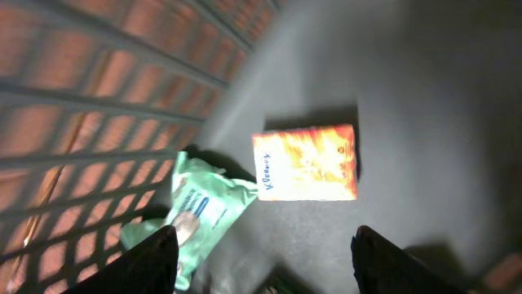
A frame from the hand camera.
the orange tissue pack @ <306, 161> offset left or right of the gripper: 3.2cm to the right
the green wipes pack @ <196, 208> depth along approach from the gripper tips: 9.9cm
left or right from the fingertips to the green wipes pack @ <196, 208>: left
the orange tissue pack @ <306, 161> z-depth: 18.9cm
